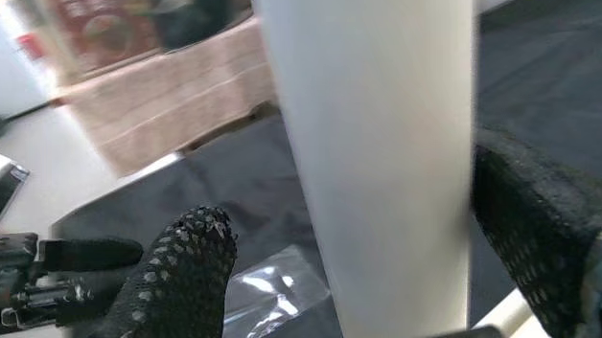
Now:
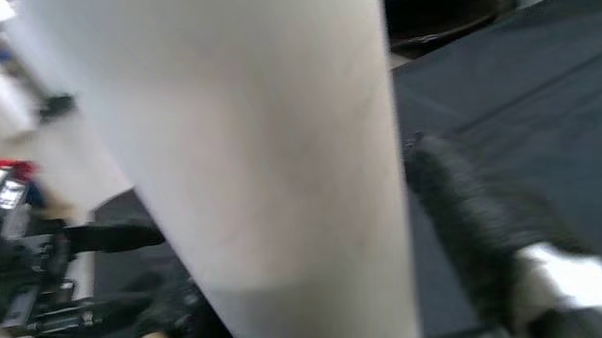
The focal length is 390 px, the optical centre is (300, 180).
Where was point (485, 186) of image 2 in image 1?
on the gripper
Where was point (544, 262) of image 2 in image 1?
out of view
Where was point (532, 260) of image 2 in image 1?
out of view
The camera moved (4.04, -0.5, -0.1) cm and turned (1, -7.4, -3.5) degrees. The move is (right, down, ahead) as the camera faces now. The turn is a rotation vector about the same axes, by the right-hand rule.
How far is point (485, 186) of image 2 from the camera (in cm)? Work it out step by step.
Match in image 1: it moves with the camera, so can't triangulate
Estimated depth ≈ 6.8 cm
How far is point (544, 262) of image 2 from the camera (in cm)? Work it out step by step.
Match in image 1: out of view, so can't triangulate
Estimated depth ≈ 6.4 cm
